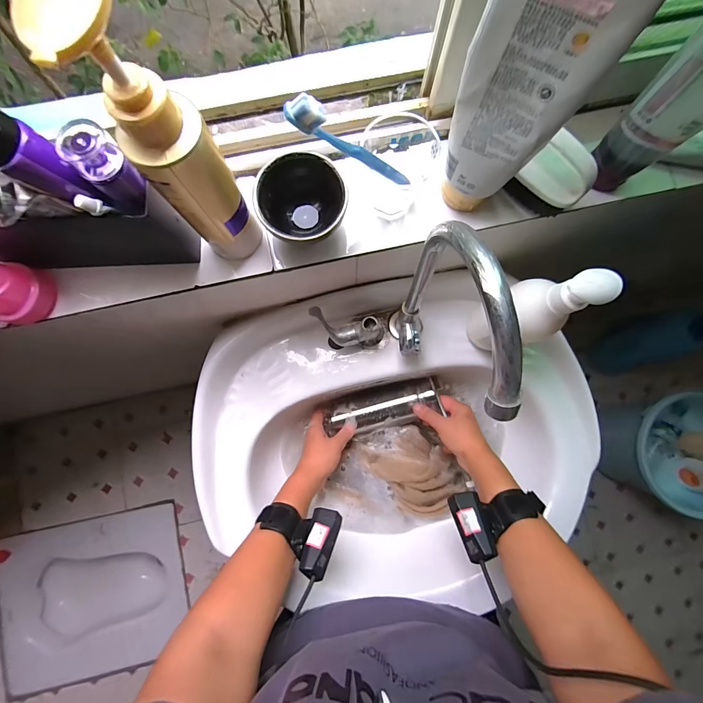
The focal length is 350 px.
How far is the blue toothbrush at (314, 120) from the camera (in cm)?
27.4
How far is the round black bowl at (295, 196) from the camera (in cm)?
34.4
